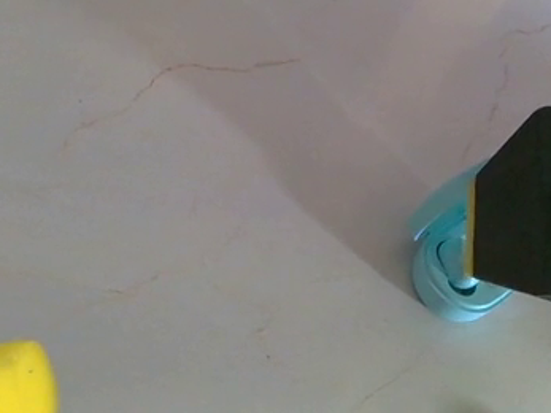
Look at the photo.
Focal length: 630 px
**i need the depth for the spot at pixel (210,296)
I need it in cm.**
23.6 centimetres

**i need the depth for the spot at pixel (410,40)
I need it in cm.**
36.3 centimetres

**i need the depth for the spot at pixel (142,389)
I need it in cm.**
21.2 centimetres

